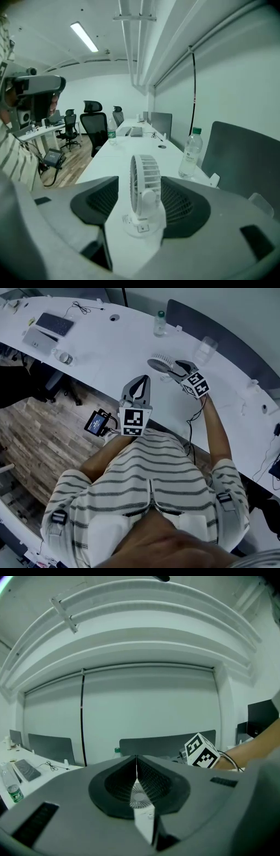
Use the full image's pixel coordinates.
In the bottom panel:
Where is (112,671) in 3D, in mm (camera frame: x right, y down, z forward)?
(-317, -522, 859)

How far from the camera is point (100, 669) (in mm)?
832

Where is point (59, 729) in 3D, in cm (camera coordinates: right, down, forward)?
(-106.3, 18.3, 80.7)

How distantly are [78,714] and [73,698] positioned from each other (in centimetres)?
22.4

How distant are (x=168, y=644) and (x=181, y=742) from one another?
920mm

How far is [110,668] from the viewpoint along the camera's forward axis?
83.7cm

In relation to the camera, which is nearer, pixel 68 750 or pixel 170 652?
pixel 68 750

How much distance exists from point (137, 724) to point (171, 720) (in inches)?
14.33

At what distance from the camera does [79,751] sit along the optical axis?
2.640 ft

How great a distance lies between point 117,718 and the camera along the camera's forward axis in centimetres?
83.3

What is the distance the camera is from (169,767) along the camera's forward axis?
0.067m

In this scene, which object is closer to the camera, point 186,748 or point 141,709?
point 186,748

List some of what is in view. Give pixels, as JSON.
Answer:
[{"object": "fan", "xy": [139, 794]}]

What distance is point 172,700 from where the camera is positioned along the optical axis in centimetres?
85.3

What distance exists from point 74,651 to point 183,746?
4.898 feet

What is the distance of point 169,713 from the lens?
0.845 meters

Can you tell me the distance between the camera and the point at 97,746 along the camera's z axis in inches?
32.05

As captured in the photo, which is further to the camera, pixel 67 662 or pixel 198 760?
pixel 67 662
